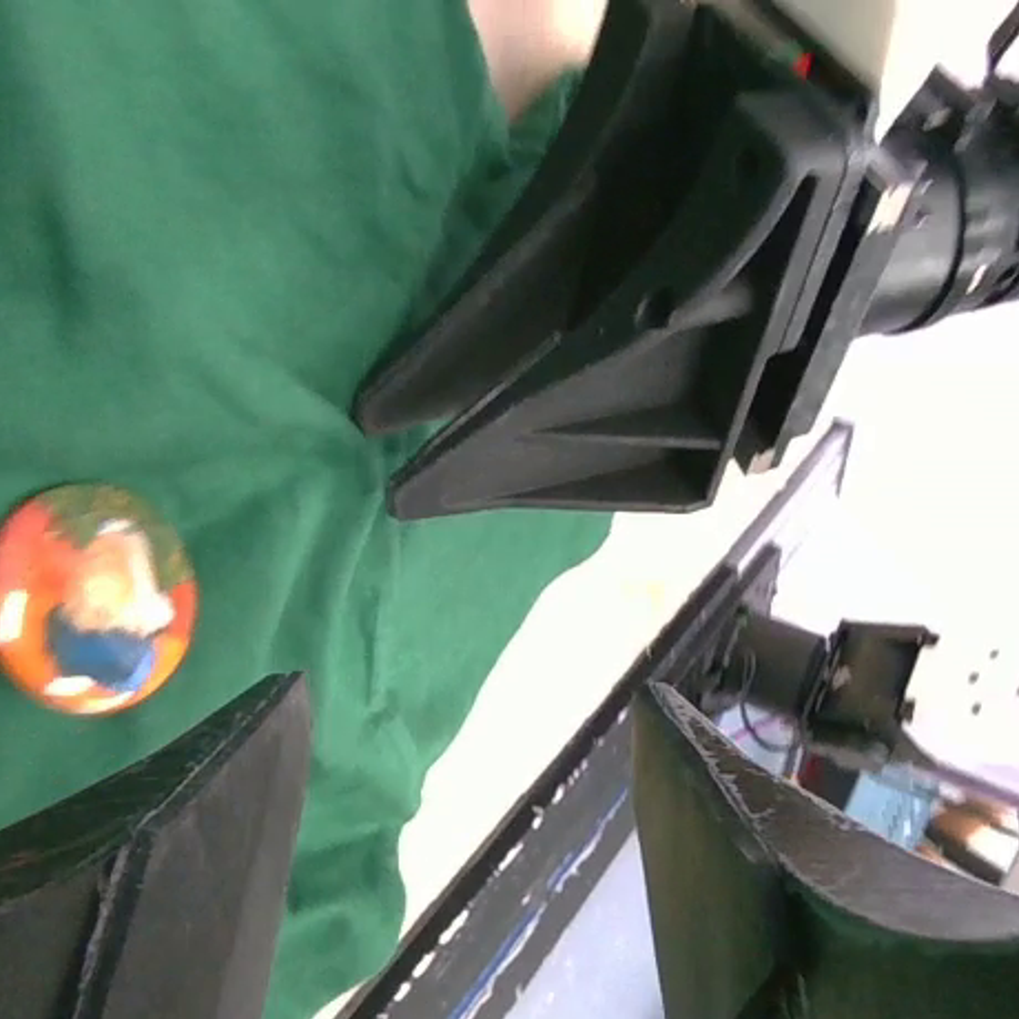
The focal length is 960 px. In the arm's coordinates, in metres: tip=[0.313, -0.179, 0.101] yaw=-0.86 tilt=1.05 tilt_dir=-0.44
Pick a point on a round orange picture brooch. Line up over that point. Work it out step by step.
Round orange picture brooch: at (85, 588)
Where the gripper would land: (125, 554)
Error right in the picture ~ -0.010 m
Error up in the picture ~ -0.003 m
Picture right, in the arm's axes = (cos(yaw), sin(yaw)) = (cos(-0.86), sin(-0.86)) = (0.652, -0.758)
Picture up, in the arm's axes = (-sin(yaw), cos(yaw)) = (0.758, 0.652)
Move = error right * picture right + error up * picture up = -0.010 * (0.652, -0.758) + (-0.003) * (0.758, 0.652) = (-0.009, 0.006) m
Target = tip + move = (0.313, -0.179) + (-0.009, 0.006) = (0.304, -0.173) m
Length of the move = sqrt((-0.009)**2 + 0.006**2) = 0.011 m
Already lined up (within 0.02 m)? 0.011 < 0.02, so yes
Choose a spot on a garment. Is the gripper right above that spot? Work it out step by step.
Garment: at (5, 249)
Where the gripper would land: (125, 554)
Error right in the picture ~ -0.009 m
Error up in the picture ~ 0.059 m
Picture right, in the arm's axes = (cos(yaw), sin(yaw)) = (cos(-0.86), sin(-0.86)) = (0.652, -0.758)
Picture up, in the arm's axes = (-sin(yaw), cos(yaw)) = (0.758, 0.652)
Move = error right * picture right + error up * picture up = -0.009 * (0.652, -0.758) + 0.059 * (0.758, 0.652) = (0.039, 0.045) m
Target = tip + move = (0.313, -0.179) + (0.039, 0.045) = (0.352, -0.134) m
Length of the move = sqrt(0.039**2 + 0.045**2) = 0.060 m
Lined up (within 0.02 m)? 0.060 >= 0.02, so no
